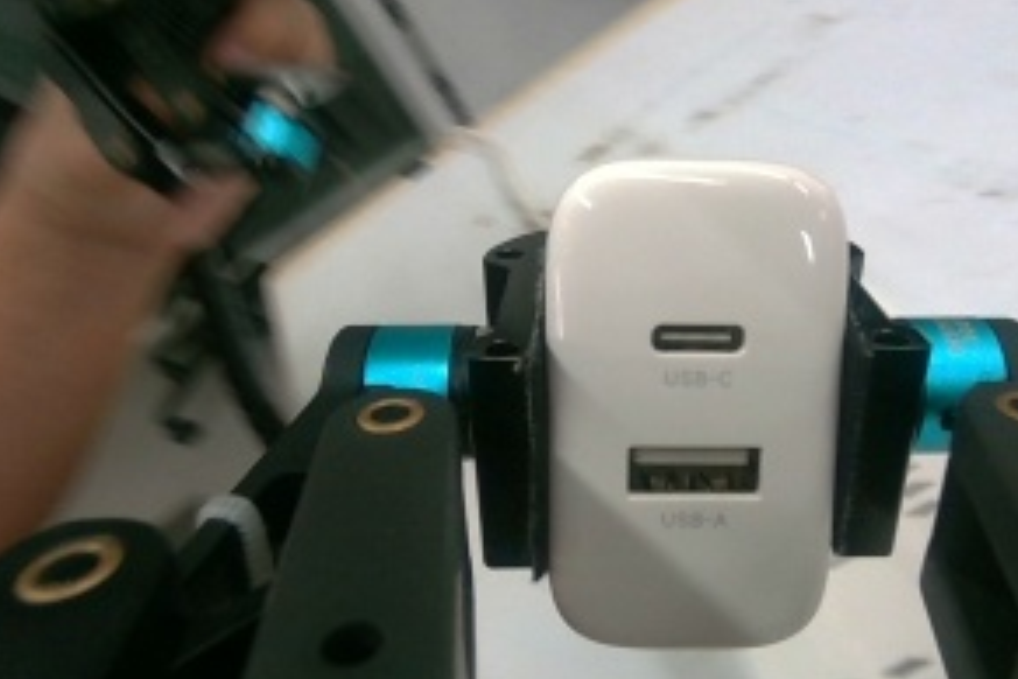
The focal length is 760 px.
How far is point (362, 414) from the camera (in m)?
0.075
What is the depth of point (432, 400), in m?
0.078
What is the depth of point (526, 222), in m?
0.442
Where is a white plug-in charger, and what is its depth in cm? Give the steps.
Location: (694, 271)
Edge pixels: (697, 162), (697, 645)
Span in pixels = 645 - 162 = 483 px
Physical span: about 5.9 cm
Distance from the camera = focal length * physical span / span in pixels = 760 * 5.9 / 483 = 9.3 cm
